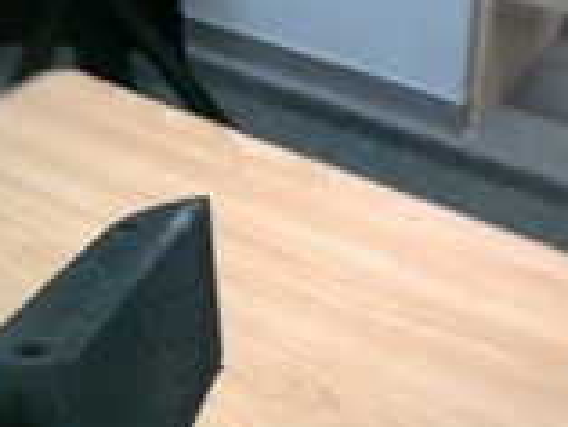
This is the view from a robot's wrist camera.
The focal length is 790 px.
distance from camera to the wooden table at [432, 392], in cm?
around 44.9 cm
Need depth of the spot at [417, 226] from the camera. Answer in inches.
around 22.1 in
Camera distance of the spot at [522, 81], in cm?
around 179.4 cm
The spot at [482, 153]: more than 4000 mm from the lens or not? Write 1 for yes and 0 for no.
0
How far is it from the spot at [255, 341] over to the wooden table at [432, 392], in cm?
around 11.2 cm
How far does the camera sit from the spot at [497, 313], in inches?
around 19.3 in
